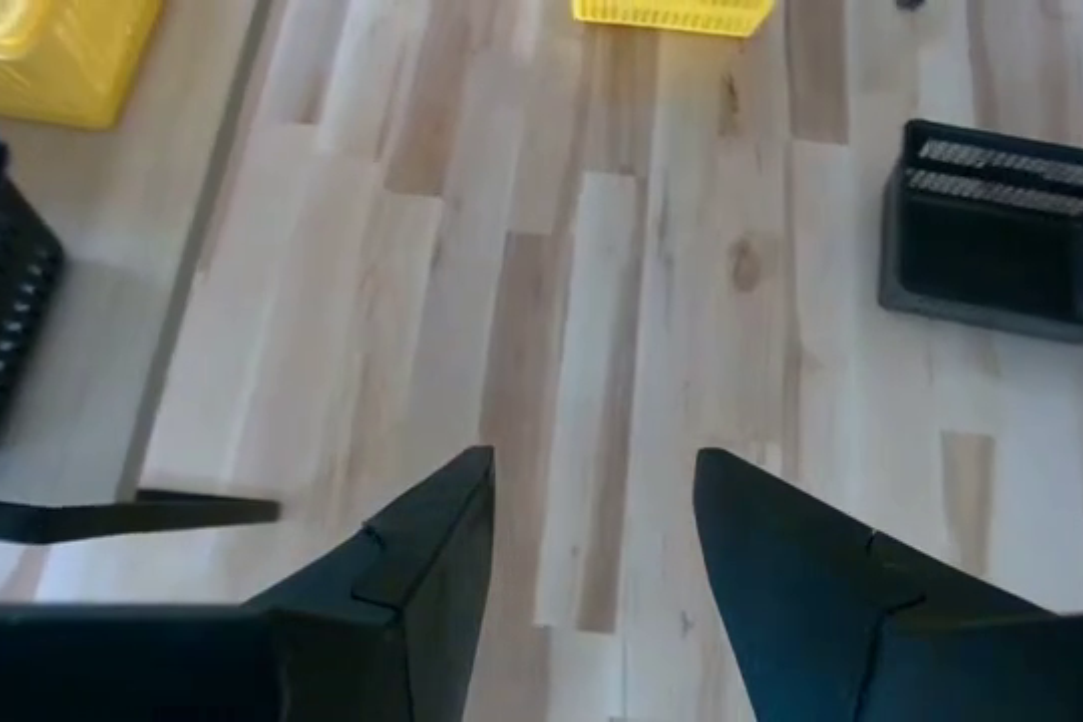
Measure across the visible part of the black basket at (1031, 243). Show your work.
Physical size: about 11.2 cm
Edges: (1023, 332), (1056, 144)
Size in pixels = sqrt((1056 - 1023)^2 + (332 - 144)^2) = 191 px
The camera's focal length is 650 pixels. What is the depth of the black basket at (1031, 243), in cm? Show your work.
Depth = focal length * physical size / size in pixels = 650 * 11.2 / 191 = 38.1 cm
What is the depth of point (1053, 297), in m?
0.409
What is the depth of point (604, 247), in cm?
41.7
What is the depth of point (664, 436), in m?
0.384
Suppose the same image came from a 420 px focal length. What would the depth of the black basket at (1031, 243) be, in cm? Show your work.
Depth = focal length * physical size / size in pixels = 420 * 11.2 / 191 = 24.6 cm
